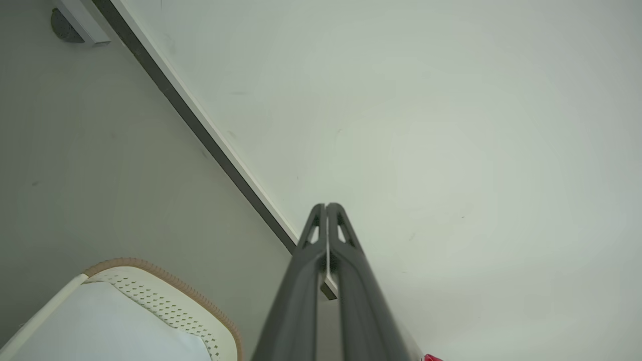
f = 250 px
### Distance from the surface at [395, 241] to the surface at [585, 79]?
about 23.7 inches

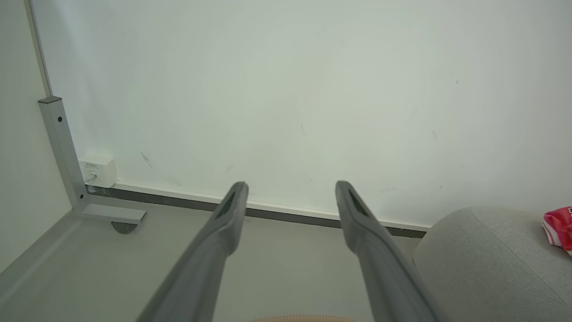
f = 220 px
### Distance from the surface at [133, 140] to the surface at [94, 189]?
about 8.4 inches

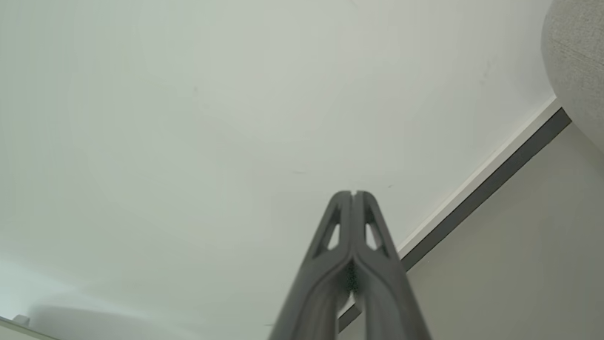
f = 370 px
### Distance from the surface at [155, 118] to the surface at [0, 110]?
about 10.6 inches

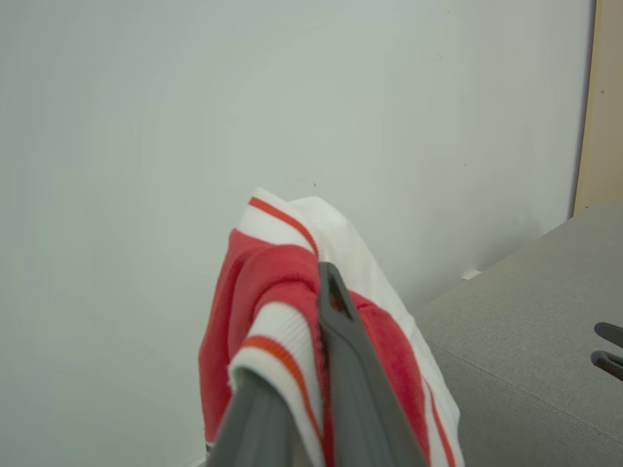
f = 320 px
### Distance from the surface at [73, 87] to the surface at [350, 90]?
about 19.6 inches

